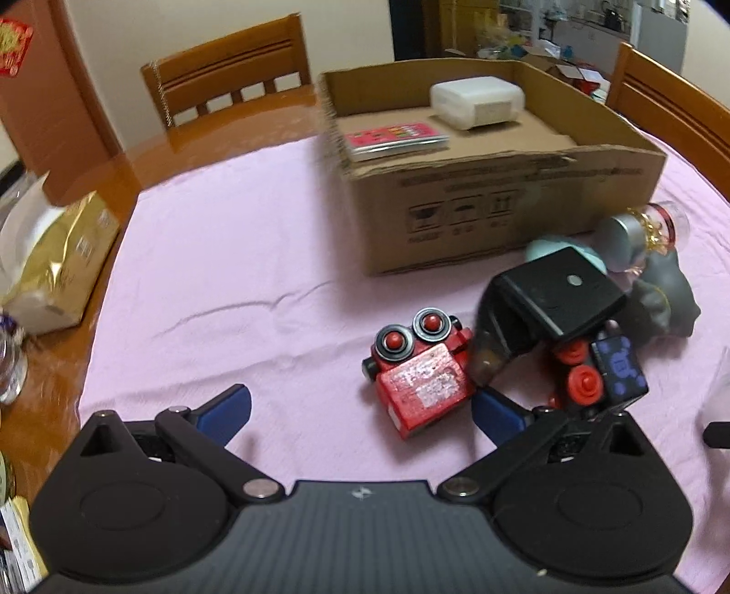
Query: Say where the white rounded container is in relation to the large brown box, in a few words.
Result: Inside the brown box
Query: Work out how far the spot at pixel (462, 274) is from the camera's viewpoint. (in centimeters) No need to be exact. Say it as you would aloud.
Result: twenty-one centimetres
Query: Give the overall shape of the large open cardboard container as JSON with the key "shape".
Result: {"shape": "rectangular"}
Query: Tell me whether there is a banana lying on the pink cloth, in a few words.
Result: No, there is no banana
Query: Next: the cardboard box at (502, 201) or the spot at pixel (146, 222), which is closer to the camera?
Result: the cardboard box at (502, 201)
